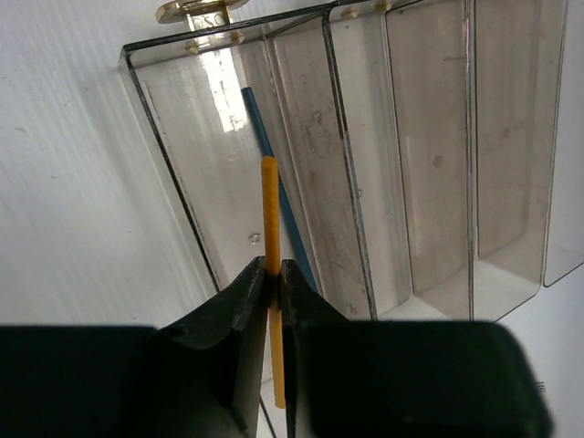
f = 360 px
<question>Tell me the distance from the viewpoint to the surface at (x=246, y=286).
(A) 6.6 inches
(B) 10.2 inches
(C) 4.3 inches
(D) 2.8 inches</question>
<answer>(C)</answer>
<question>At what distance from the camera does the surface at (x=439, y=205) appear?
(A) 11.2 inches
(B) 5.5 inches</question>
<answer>(A)</answer>
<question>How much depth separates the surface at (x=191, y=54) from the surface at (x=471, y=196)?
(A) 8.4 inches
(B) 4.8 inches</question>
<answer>(B)</answer>
